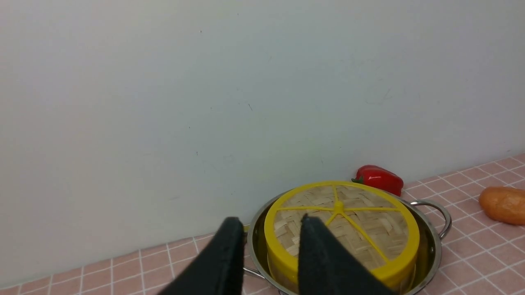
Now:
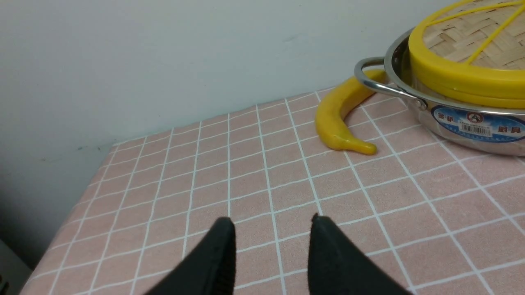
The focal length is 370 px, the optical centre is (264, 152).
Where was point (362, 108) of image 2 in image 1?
hidden
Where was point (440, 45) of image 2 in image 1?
[284, 236]
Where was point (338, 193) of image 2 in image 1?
out of view
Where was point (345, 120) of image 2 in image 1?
hidden
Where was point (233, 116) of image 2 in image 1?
[117, 262]
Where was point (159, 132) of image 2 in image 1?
[36, 279]
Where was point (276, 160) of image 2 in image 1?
out of view
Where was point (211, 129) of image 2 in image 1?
[93, 279]
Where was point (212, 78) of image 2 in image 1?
[98, 229]
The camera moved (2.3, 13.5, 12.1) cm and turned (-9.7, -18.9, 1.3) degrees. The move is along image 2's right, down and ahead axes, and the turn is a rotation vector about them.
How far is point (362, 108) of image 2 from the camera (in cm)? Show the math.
In image 1: hidden, so can't triangulate
Depth ~ 49.5 cm
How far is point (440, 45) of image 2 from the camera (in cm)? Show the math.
In image 1: (284, 236)
Lens distortion: small
Corrected for the turn = (284, 236) rotated by (9.7, 18.9, -1.3) degrees = (413, 173)
Shift in y = 173 - 45 = 128 px
Pixels from centre = 173 - 152 = 21 px
Depth = (focal length * move down - pixels from centre * move ahead) / shift = (370 * 13.5 - 21 * 12.1) / 128 = (4995 - 254.1) / 128 = 4740.9 / 128 = 37.0 cm
